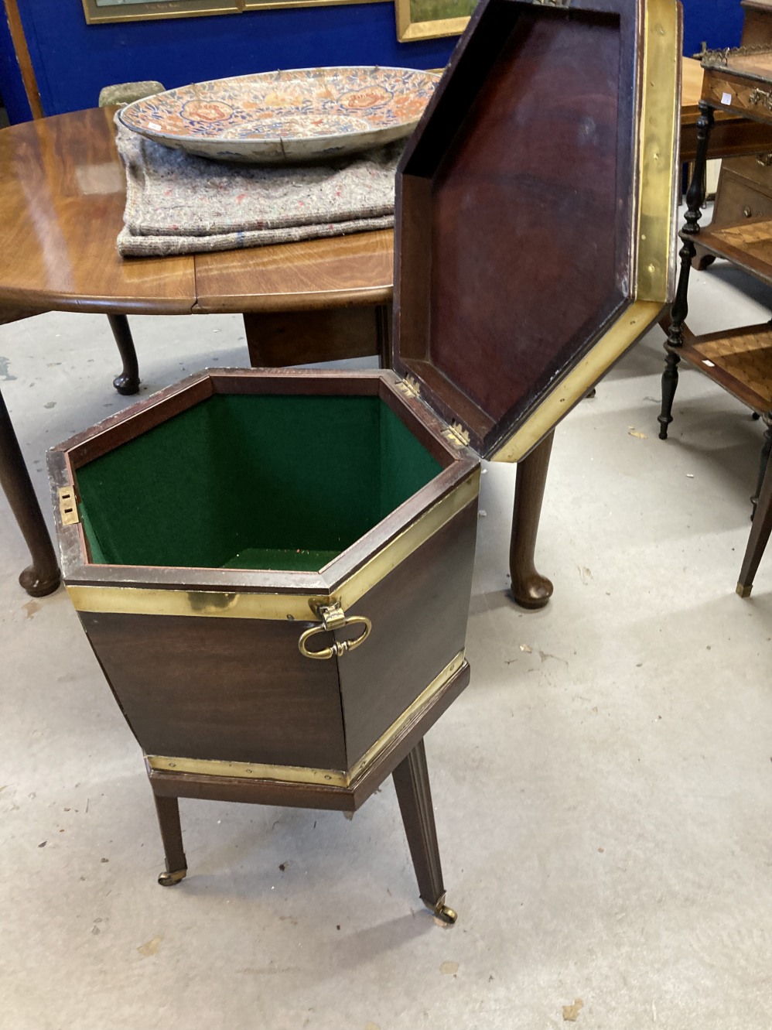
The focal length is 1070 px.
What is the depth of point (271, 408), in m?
1.37
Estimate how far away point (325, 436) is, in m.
1.39
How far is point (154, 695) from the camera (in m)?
1.17
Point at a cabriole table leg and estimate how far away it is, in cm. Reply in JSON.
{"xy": [528, 528], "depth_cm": 178.1}
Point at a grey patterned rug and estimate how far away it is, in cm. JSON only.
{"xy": [246, 199], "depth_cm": 158.0}
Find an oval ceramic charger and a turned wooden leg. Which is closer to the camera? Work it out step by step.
Oval ceramic charger: pixel (285, 114), depth ≈ 181.9 cm
Turned wooden leg: pixel (684, 268), depth ≈ 218.7 cm
Depths: 181.9 < 218.7
Closer to the camera: oval ceramic charger
